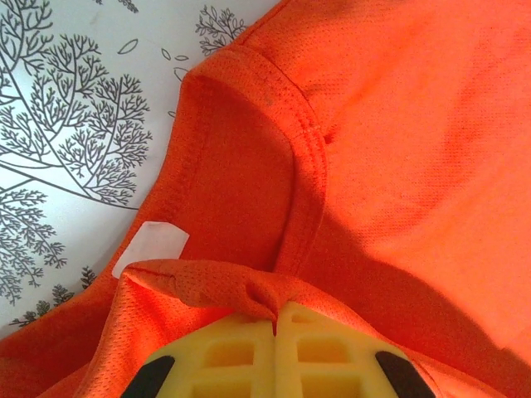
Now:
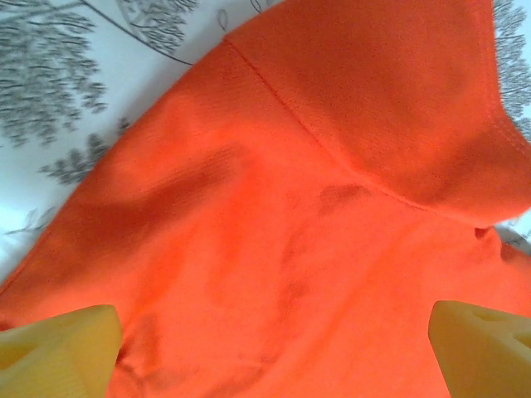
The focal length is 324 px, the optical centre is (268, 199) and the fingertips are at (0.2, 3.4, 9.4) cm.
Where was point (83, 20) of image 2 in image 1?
[35, 193]
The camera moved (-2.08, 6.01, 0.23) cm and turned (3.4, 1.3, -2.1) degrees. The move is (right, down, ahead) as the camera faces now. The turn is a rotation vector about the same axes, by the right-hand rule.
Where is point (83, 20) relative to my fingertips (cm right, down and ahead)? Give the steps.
In image 1: (35, 193)
Lens distortion: small
Without the rotation = (35, 193) rotated by (-3.4, -1.3, 2.1) degrees = (24, 203)
Disparity in y = 203 − 20 = 183 px
Pixels from centre = 203 − 199 = 4 px
Depth = (focal length × move down − pixels from centre × move ahead) / disparity = (324 × 6.01 − 4 × 0.23) / 183 = (1947.24 − 0.92) / 183 = 1946.32 / 183 = 10.6 cm
Right of the camera = (x − centre x) × depth / focal length = (83 − 268) × 10.6 / 324 = -6.1 cm
Down from the camera = (y − centre y) × depth / focal length = (20 − 199) × 10.6 / 324 = -5.9 cm
Offset = (right, down, depth) − fingertips = (-6.1, -5.9, 10.6) − (0.2, 3.4, 9.4) = (-6.3, -9.3, 1.2) cm
Is that point where the fingertips would close? no
